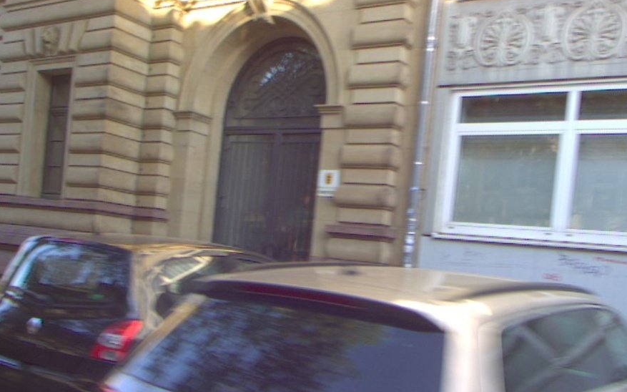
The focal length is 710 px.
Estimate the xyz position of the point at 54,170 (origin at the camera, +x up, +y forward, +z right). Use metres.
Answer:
(0.42, 13.36, -4.78)

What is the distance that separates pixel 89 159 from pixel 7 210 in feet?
7.46

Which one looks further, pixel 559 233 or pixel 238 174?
pixel 238 174

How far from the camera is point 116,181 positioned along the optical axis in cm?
1185

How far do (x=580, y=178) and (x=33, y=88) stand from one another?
375 inches

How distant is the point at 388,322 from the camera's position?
2276 mm

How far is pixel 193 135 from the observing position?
1209cm

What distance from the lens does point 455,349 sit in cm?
218

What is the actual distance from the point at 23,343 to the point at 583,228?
6.53m

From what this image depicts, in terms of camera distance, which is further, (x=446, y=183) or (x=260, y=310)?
(x=446, y=183)

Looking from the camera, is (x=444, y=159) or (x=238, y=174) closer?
(x=444, y=159)

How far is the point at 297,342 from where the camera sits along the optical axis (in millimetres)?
2282

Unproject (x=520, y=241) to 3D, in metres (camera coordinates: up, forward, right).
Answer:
(-0.56, 8.83, 2.61)

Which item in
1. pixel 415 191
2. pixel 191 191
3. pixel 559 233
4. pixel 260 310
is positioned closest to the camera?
pixel 260 310

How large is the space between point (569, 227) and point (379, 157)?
2660 millimetres

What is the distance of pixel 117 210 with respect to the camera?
38.8ft

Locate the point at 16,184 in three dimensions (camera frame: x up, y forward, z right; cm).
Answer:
(18, 1298, -533)

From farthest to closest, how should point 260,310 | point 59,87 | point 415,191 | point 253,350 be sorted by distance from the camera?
point 59,87
point 415,191
point 260,310
point 253,350

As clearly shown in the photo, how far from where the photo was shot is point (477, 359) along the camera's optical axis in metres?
2.19

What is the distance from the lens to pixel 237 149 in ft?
40.5

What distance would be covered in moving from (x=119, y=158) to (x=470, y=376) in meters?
10.6

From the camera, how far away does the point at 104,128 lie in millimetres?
11733

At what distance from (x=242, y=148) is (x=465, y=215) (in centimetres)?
571
